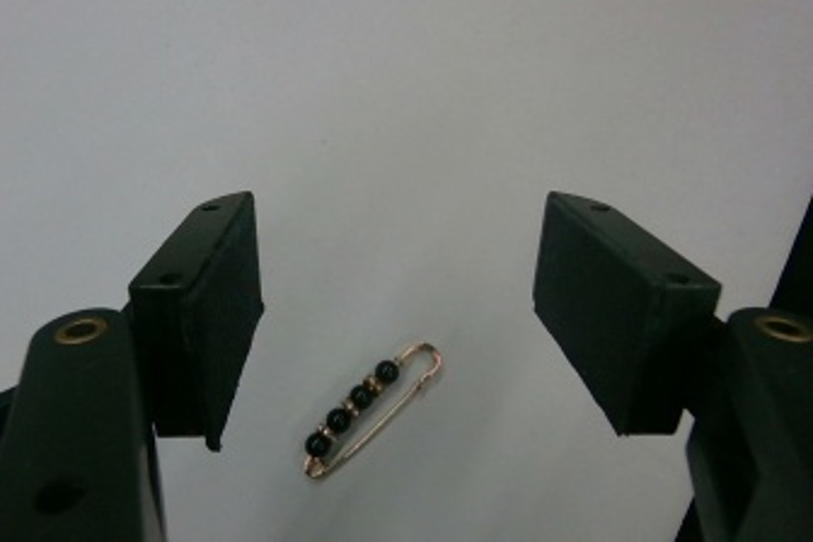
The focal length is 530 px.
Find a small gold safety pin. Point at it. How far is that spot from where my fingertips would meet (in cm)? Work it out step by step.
Where the fingertips would meet: pixel (386, 231), depth ≈ 10.8 cm
Small gold safety pin: pixel (339, 419), depth ≈ 15.9 cm
Ahead = object depth − fingertip depth = 15.9 − 10.8 = 5.1 cm
Right of the fingertips ≈ -1.2 cm
Down from the fingertips ≈ 5.5 cm
Total distance = √(ahead² + right² + down²) = √(5.1² + (-1.2)² + 5.5²) = 7.6 cm
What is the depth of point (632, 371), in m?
0.078
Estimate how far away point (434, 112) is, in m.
0.214
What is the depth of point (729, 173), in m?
0.200
